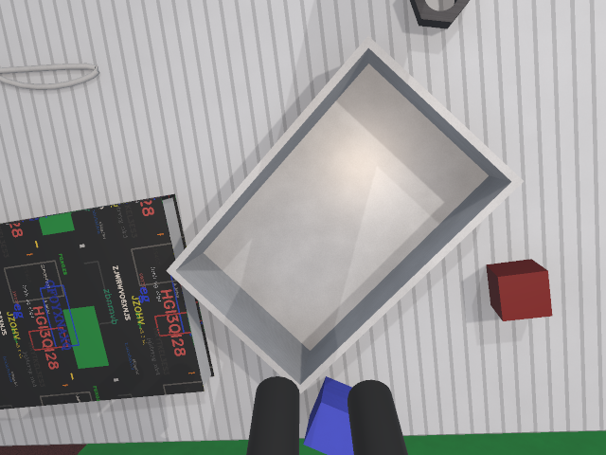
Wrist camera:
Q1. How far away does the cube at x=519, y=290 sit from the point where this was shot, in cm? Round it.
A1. 29 cm

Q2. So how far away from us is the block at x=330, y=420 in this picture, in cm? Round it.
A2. 32 cm

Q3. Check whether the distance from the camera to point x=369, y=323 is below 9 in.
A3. No

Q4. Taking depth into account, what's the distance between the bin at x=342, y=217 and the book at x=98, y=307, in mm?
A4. 195 mm

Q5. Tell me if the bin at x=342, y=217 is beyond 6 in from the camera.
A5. Yes

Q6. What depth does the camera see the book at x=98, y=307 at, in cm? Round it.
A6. 34 cm

